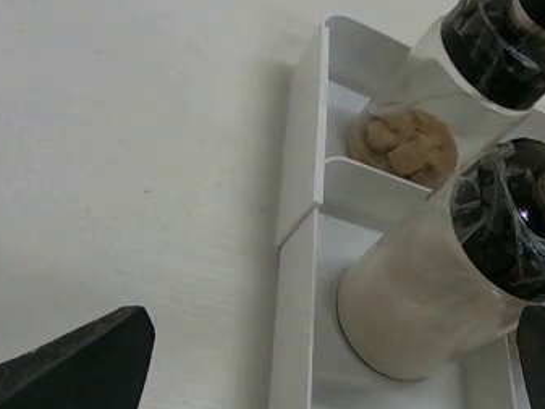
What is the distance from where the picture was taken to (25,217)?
0.26 metres

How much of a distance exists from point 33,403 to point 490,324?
0.17 metres

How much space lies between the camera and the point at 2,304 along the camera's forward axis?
0.23 m

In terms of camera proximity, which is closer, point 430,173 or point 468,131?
point 468,131

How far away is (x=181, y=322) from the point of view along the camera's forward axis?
0.26m

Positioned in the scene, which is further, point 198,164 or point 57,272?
point 198,164

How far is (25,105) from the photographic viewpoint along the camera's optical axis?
0.29 m

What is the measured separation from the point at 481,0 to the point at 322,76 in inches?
3.19

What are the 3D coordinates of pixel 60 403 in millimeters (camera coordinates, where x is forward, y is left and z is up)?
(111, 36, -34)

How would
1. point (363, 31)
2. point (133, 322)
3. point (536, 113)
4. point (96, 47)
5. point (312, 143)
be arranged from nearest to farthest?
point (133, 322), point (312, 143), point (96, 47), point (363, 31), point (536, 113)

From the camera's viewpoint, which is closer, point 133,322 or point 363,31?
point 133,322

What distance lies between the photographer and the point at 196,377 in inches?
9.71

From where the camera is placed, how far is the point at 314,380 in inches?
10.37

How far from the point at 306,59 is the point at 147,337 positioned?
223mm

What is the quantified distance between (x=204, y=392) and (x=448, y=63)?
0.580 feet

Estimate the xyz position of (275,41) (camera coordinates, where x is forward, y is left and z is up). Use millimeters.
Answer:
(380, -3, 95)

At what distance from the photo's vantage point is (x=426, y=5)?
0.48 metres

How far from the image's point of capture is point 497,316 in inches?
8.68

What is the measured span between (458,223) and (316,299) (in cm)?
9.3

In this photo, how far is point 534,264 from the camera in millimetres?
197

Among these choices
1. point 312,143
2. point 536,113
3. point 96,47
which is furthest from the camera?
point 536,113

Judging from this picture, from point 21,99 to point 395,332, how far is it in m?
0.19

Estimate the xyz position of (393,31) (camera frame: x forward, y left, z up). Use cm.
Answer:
(44.1, -8.5, 12.0)
